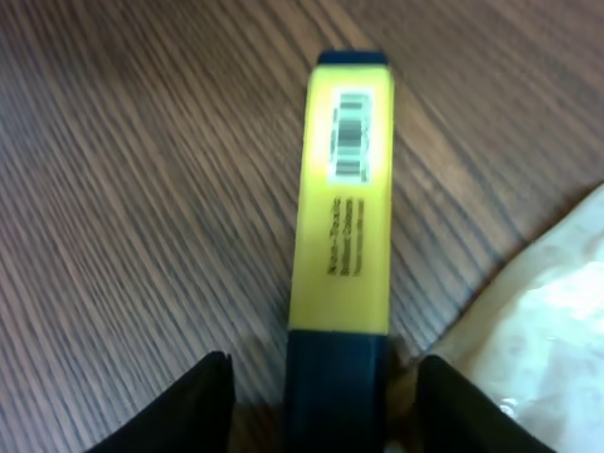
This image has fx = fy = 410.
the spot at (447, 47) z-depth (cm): 13.1
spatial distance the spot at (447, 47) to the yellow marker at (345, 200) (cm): 6.9
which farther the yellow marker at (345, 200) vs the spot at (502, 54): spot at (502, 54)
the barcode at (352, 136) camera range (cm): 11.1
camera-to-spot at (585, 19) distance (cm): 12.7
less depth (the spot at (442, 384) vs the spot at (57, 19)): spot at (442, 384)
